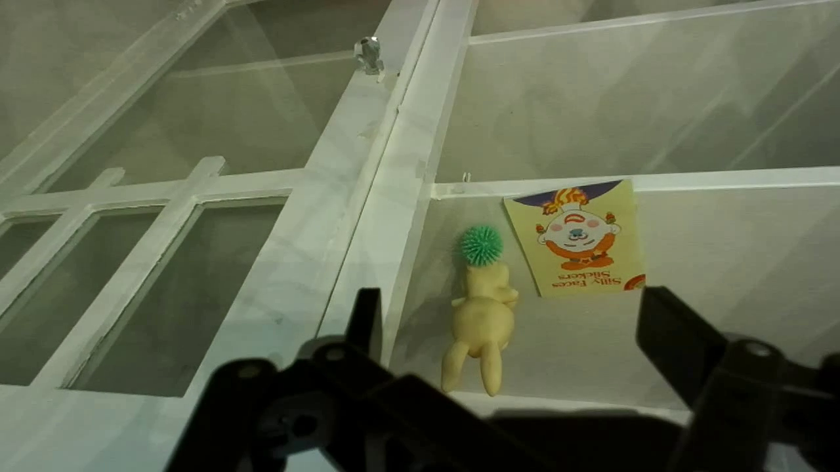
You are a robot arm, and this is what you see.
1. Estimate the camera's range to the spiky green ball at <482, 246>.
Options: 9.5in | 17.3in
17.3in
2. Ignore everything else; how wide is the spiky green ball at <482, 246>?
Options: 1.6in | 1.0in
1.6in
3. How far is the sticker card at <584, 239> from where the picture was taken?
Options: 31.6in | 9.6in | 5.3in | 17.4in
17.4in
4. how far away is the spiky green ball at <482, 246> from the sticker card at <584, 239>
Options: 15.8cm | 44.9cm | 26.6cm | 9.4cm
9.4cm
